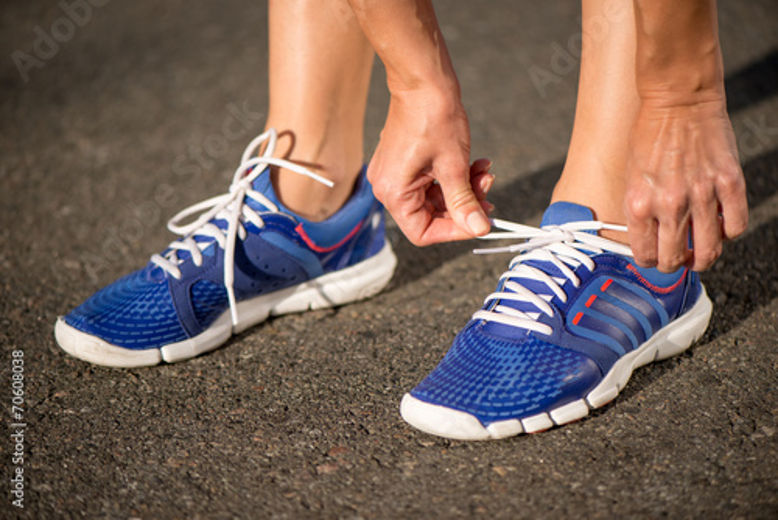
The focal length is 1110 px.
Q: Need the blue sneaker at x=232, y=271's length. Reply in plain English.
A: Probably 243 millimeters.
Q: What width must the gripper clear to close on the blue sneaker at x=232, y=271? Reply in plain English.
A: About 91 millimeters across.
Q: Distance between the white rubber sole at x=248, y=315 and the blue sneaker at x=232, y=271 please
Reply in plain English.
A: Best guess: 47 millimeters.
